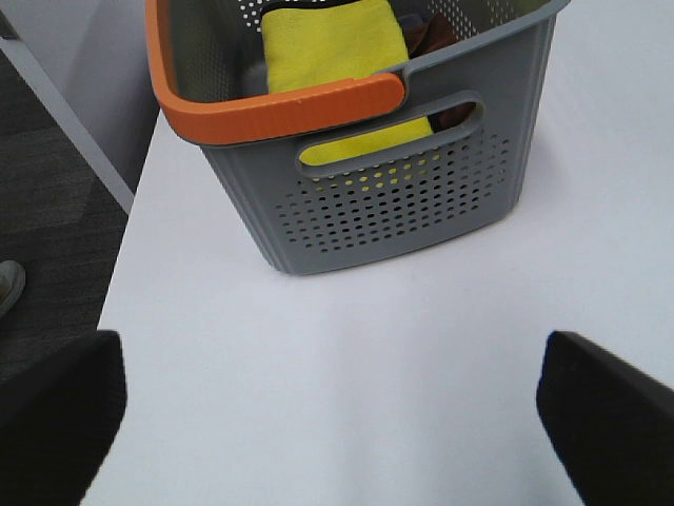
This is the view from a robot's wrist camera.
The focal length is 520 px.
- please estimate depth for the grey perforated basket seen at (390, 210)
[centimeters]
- approx. 38.2cm
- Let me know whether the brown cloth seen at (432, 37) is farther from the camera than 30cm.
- yes
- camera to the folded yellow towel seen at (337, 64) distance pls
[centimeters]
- approx. 49.5cm
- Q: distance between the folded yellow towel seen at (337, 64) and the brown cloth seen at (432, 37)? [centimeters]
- approx. 9.7cm
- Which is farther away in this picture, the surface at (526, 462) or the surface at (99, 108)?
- the surface at (99, 108)
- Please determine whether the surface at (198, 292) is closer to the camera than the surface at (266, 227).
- no
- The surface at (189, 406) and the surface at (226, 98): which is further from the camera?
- the surface at (226, 98)
